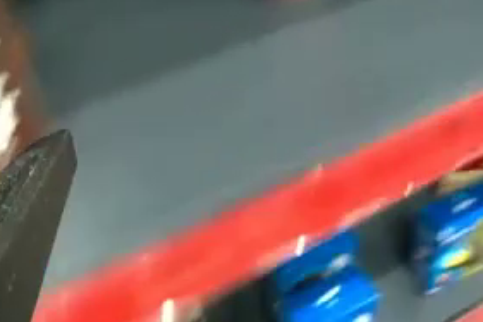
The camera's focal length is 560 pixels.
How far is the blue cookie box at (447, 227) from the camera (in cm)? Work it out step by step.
Physical span ≈ 6.6 cm
Endpoints: (421, 208), (467, 241)
Span in pixels = √((467 − 421)² + (241 − 208)²) = 57 px
Distance = focal length × physical span ÷ span in pixels = 560 × 6.6 ÷ 57 = 64.8 cm
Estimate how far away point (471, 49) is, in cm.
38.7
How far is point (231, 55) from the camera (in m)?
0.395
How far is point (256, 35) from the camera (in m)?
0.408
